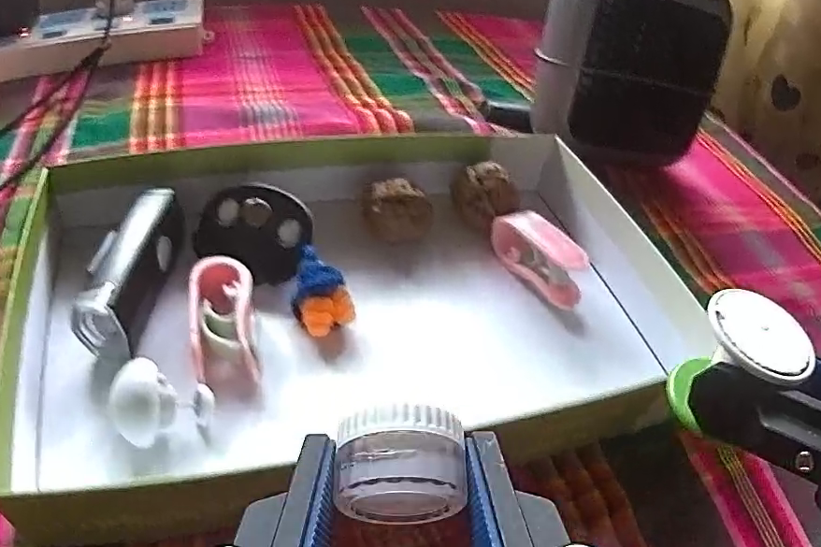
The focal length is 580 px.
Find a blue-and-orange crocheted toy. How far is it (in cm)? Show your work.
Pixel: (323, 303)
Endpoints: (302, 248), (331, 329)
Size in the image = √((331 - 302)² + (329 - 248)²) = 86 px
Actual size ≈ 3.2 cm
Depth = focal length × actual size / size in the image = 580 × 3.2 / 86 = 21.6 cm
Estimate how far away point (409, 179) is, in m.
0.26
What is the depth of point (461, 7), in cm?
57.9
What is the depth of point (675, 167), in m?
0.36
